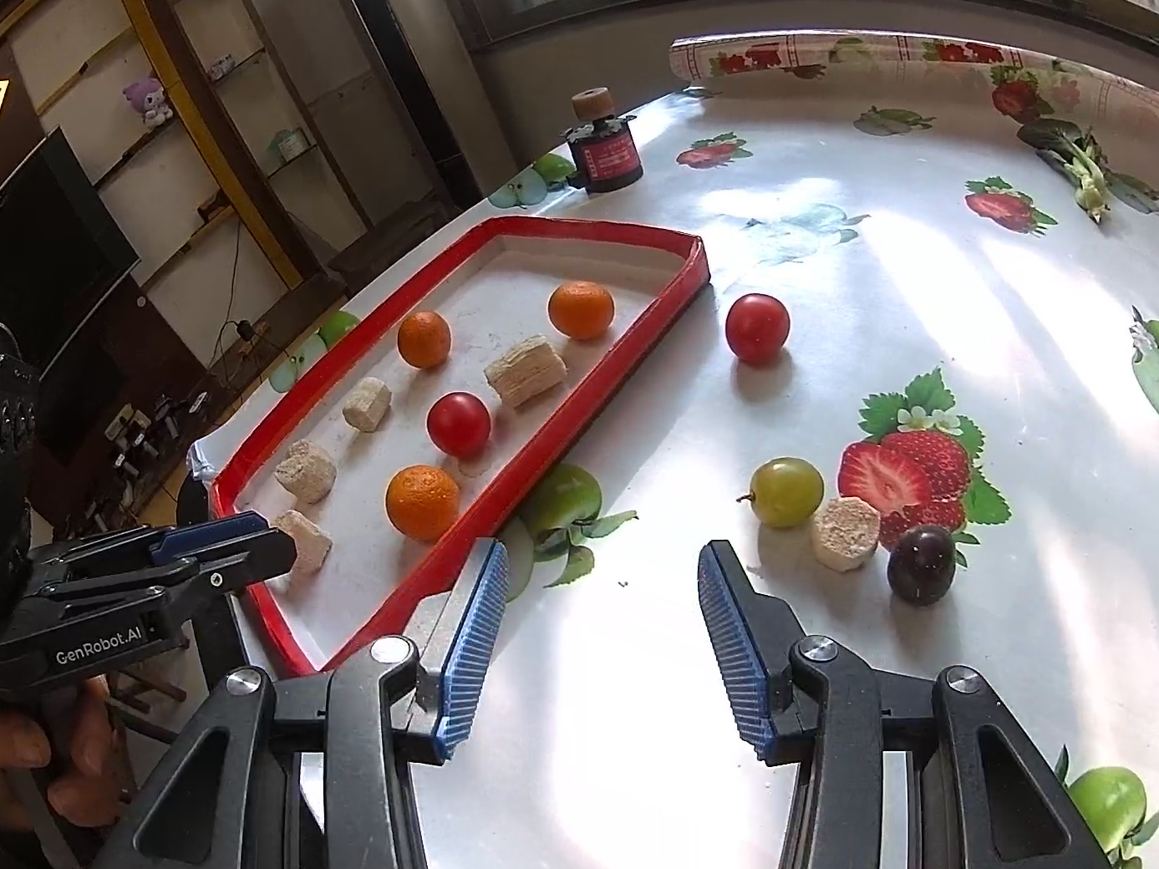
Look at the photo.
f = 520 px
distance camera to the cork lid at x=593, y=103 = 15 in
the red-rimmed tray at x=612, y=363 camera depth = 9 in
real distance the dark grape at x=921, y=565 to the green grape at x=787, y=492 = 2 in
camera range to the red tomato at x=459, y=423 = 10 in
